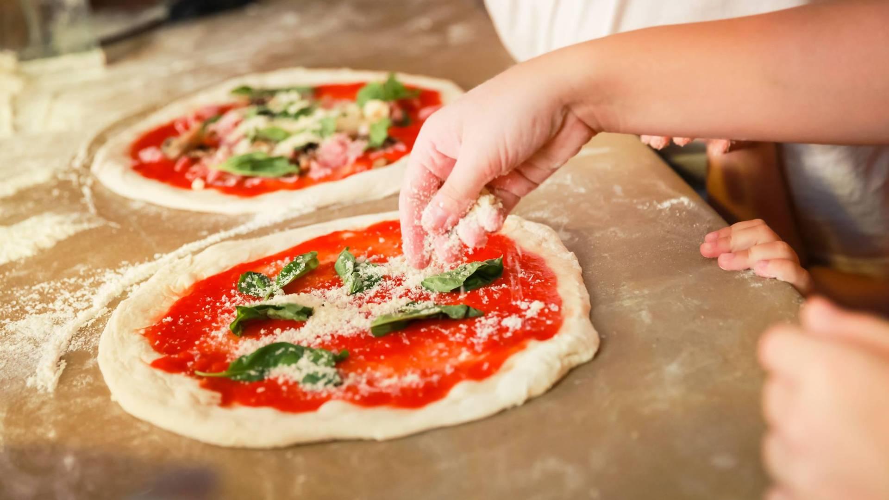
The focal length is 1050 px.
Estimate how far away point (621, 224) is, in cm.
64.9
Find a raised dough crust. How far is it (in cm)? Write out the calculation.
Location: (333, 415)
Edges: (102, 372), (597, 340)
Apparent size = √((597 - 102)² + (372 - 340)²) = 496 px
Actual size ≈ 24.7 cm
Distance = focal length × actual size / apparent size = 1050 × 24.7 / 496 = 52.3 cm
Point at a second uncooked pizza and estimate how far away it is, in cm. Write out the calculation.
Location: (274, 142)
Edges: (95, 171), (460, 91)
Apparent size = √((460 - 95)² + (171 - 91)²) = 374 px
Actual size ≈ 28.8 cm
Distance = focal length × actual size / apparent size = 1050 × 28.8 / 374 = 80.9 cm
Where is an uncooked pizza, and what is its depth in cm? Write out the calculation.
Location: (344, 334)
Edges: (99, 359), (586, 312)
Apparent size = √((586 - 99)² + (359 - 312)²) = 489 px
Actual size ≈ 25.6 cm
Distance = focal length × actual size / apparent size = 1050 × 25.6 / 489 = 55.0 cm
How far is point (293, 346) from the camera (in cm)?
53.4
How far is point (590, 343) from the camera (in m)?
0.532
